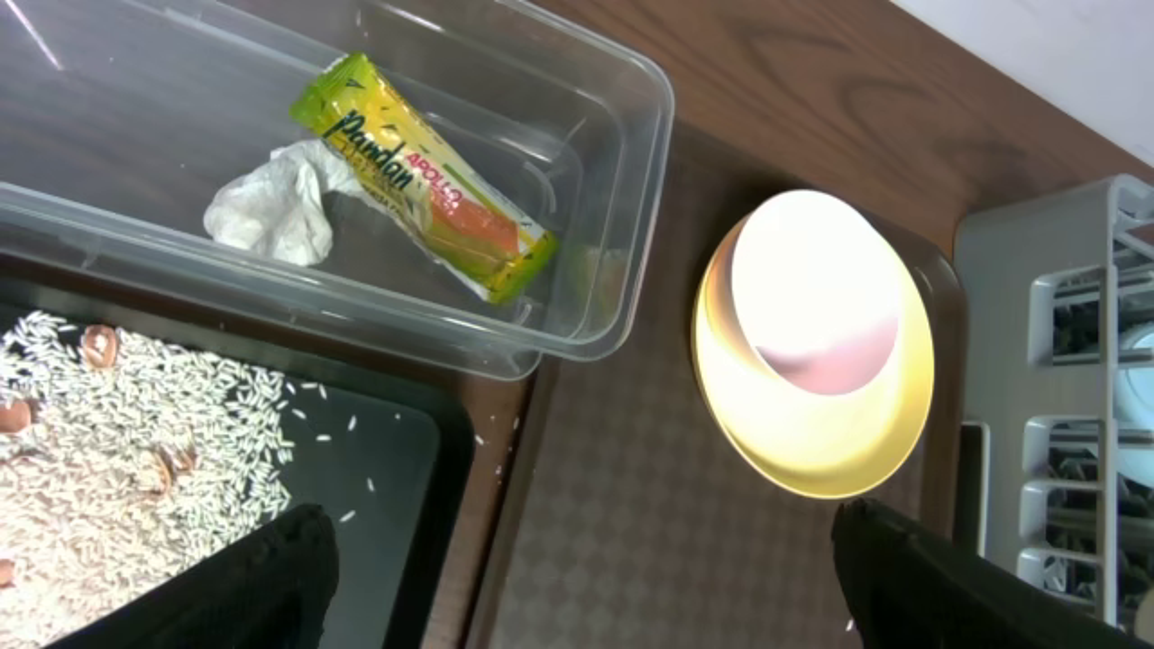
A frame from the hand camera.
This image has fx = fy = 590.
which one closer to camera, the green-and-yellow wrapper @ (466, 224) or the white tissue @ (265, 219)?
The white tissue.
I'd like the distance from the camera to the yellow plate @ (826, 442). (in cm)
About 37.3 centimetres.
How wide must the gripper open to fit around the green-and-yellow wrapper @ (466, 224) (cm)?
About 4.2 centimetres.
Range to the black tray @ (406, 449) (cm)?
About 28.7 centimetres.
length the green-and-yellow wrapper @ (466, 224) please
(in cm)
About 13.3 centimetres.
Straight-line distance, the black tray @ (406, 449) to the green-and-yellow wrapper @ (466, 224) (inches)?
About 4.6 inches.
